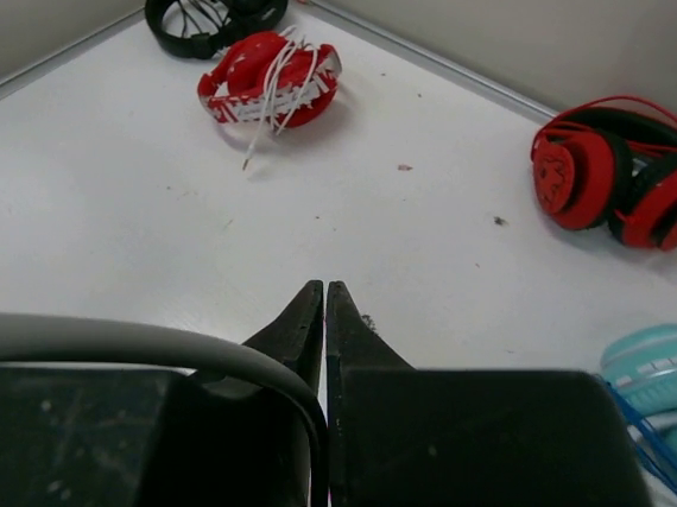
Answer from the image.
<question>If the image centre were the origin and the x-axis pointed left, would the oval earcup at (600, 154)'s x value be positive or negative?
(a) negative (b) positive</question>
<answer>(a) negative</answer>
<question>Swiping the red headphones at (630, 170) toward the gripper: left or right, from the camera's view?
(a) left (b) right</question>
<answer>(a) left</answer>
<question>If the oval earcup at (600, 154) must end up exactly halfway across the photo, which way does it travel, left or right?
(a) right (b) left</question>
<answer>(b) left</answer>
